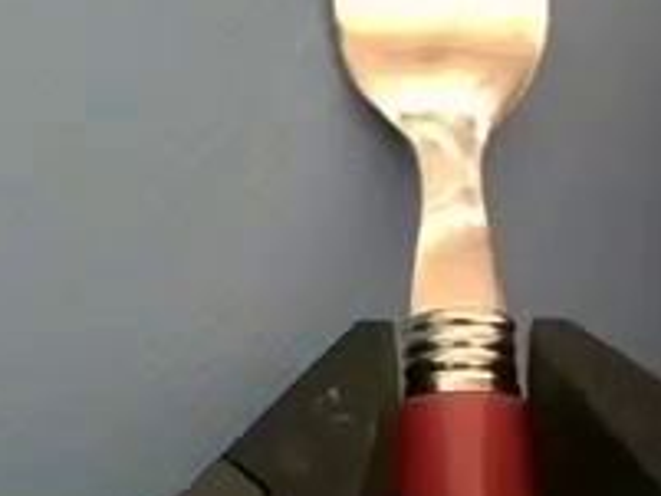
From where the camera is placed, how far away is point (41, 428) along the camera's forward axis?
10.7cm

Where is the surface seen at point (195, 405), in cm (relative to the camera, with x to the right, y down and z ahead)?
(-1.4, 1.6, 11.3)

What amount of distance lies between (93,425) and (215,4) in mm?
51

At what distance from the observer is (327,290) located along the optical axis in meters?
0.122

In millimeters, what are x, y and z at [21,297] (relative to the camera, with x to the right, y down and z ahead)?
(-31, 5, 110)

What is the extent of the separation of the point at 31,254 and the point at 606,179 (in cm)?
7.4

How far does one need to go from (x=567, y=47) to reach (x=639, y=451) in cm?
8.2

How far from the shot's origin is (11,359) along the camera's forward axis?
108 mm

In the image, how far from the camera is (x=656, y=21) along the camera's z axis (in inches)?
5.95

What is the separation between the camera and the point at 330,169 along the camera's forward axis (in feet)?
0.413

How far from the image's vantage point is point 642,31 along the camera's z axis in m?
0.150

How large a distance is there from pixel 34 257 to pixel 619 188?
0.249ft

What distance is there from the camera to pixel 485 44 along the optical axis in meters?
0.124

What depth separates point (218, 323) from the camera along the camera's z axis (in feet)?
0.382

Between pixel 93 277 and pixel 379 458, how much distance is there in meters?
0.043

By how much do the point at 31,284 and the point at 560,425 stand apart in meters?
0.055

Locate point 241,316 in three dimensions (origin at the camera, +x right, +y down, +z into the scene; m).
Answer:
(-0.010, 0.007, 0.117)

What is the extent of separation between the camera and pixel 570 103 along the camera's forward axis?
5.57 inches
